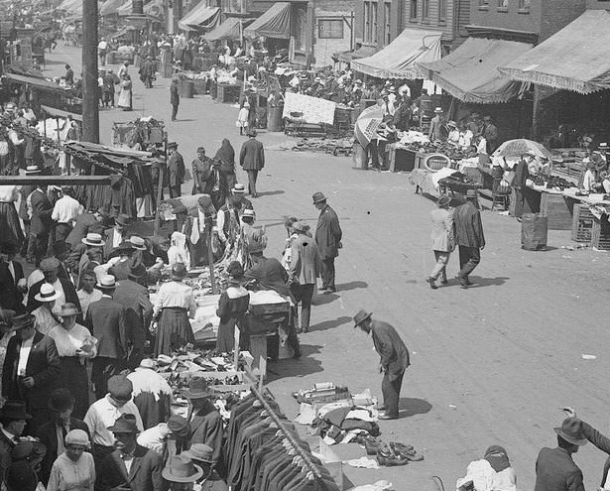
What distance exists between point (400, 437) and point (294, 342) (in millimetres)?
3691

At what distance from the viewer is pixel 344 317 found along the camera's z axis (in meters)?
20.4

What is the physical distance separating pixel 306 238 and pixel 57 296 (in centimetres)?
456

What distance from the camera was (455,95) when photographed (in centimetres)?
4020

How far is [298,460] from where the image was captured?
10.8 meters

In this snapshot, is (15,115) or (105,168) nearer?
(105,168)

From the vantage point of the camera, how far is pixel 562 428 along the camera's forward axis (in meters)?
10.5

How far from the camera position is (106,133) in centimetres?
4327

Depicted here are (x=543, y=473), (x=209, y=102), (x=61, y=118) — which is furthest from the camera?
(x=209, y=102)

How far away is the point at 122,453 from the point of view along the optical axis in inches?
424

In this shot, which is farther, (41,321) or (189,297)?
(189,297)

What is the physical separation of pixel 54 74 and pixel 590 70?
138 ft

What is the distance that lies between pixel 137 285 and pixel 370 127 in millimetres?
21841

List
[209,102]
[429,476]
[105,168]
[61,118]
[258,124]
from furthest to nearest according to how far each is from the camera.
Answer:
[209,102], [258,124], [61,118], [105,168], [429,476]

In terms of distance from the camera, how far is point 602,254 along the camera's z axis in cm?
2568

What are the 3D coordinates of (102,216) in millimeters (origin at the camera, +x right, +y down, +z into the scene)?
(-3538, -500, 22570)

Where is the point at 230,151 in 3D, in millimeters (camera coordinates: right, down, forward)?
(-1700, -2161, 29458)

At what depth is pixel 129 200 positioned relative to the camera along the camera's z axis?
25.9m

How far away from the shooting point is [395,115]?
42.5 meters

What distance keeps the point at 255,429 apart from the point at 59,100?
109 ft

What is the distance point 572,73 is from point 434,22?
14244 mm

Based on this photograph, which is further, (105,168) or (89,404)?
(105,168)

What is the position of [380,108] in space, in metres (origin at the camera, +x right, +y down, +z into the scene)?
(2.34, -4.23, 39.41)
